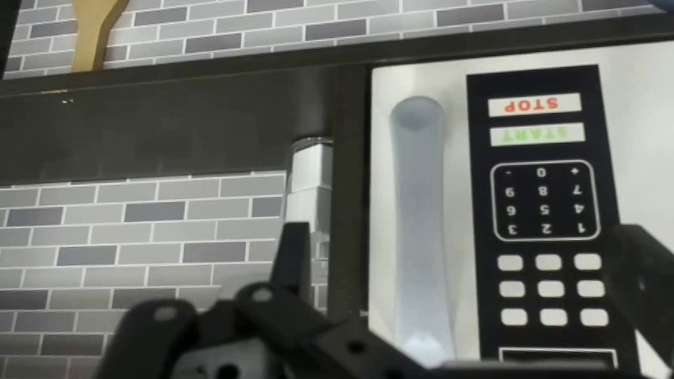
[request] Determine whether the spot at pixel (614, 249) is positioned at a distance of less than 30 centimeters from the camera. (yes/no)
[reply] Yes
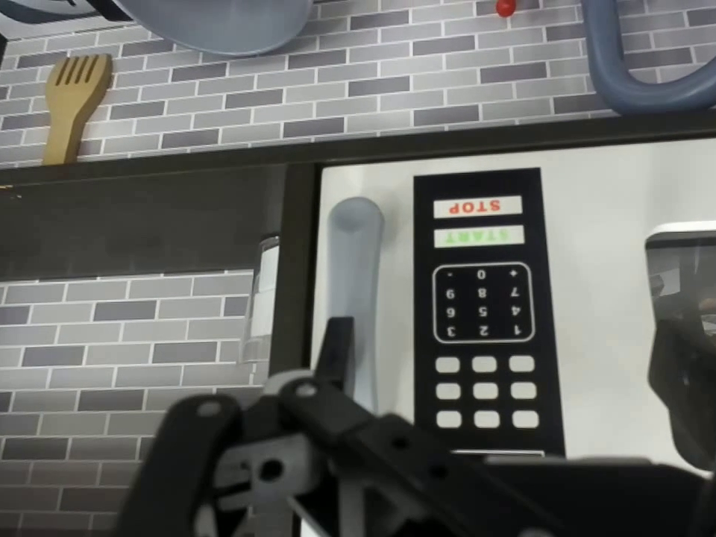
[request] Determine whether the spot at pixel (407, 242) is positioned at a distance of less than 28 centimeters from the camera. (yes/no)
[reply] Yes
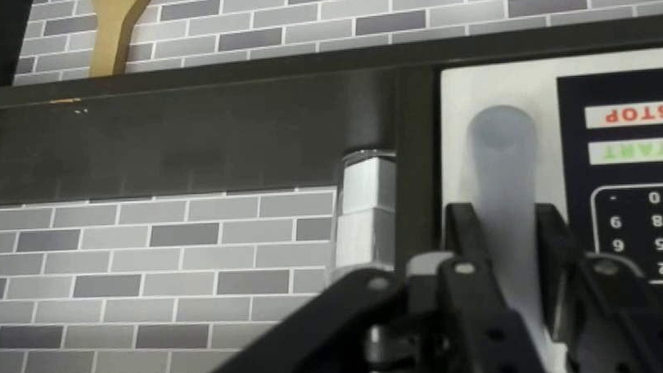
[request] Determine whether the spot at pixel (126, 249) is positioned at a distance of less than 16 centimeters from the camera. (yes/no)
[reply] No
